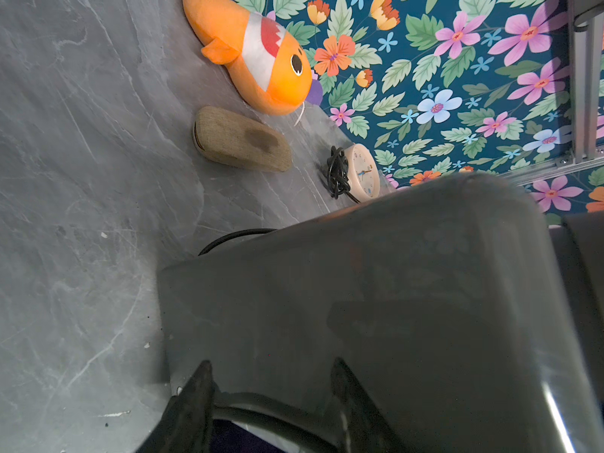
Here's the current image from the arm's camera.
Please tell me the depth of the surface at (247,170) as seen from the camera.
Approximately 36.7 centimeters.
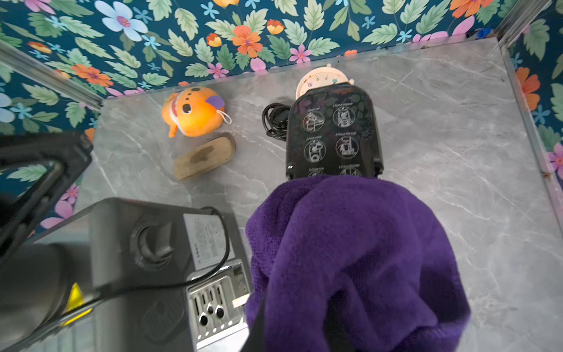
Please tell me the depth of the surface at (192,18) as seen from the camera.
Approximately 44.2 centimeters.
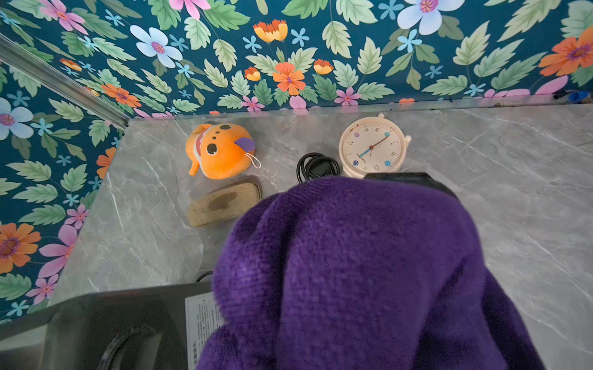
Please tell me the depth of the surface at (223,225) as seen from the camera.
Approximately 46.0 centimeters.
